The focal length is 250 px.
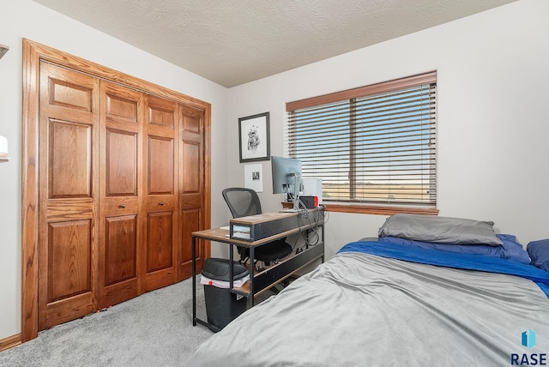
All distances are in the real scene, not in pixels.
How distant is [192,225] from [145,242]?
0.64m

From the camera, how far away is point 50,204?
2104 millimetres

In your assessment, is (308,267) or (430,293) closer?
(430,293)

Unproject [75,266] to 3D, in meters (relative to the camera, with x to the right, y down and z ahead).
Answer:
(-1.81, 0.75, 2.25)

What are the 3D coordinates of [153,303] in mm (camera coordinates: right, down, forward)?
(-1246, 1237, 2557)

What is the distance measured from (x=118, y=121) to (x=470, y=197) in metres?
3.48

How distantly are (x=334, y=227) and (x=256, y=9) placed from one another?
233 centimetres

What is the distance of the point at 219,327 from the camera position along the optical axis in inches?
79.9

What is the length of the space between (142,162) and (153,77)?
39.8 inches

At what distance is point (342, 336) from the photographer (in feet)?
2.63

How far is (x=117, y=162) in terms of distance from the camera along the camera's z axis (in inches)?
101

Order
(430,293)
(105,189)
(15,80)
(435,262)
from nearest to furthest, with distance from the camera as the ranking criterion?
(430,293) → (435,262) → (15,80) → (105,189)

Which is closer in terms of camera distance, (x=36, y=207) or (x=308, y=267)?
(x=36, y=207)

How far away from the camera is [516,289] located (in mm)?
1143

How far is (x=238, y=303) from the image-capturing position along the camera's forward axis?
2010 mm

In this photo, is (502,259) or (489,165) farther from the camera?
(489,165)

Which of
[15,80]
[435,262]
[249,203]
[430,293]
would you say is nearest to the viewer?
[430,293]

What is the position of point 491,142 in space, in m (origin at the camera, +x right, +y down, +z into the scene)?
(1.86, -0.35, 2.13)

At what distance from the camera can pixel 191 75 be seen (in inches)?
130

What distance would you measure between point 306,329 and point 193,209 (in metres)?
2.76

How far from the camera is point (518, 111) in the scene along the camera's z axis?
2.04 metres

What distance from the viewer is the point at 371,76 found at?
2.68 meters

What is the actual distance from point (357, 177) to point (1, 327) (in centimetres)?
337
